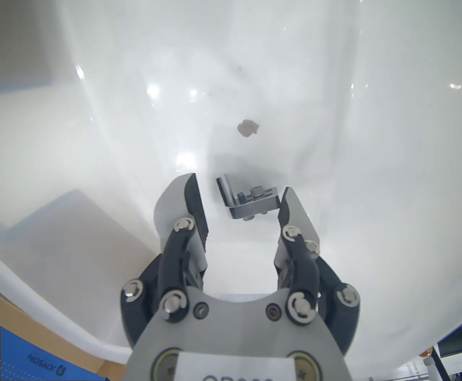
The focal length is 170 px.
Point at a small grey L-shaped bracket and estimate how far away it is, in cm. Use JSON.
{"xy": [249, 203], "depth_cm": 12.1}
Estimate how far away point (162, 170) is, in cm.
13.4
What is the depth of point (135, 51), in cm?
9.4
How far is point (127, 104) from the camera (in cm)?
11.0
